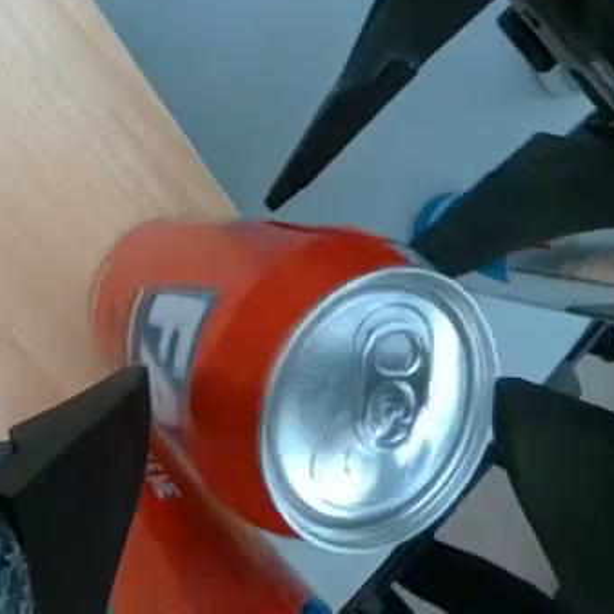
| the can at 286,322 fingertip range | 2 cm |
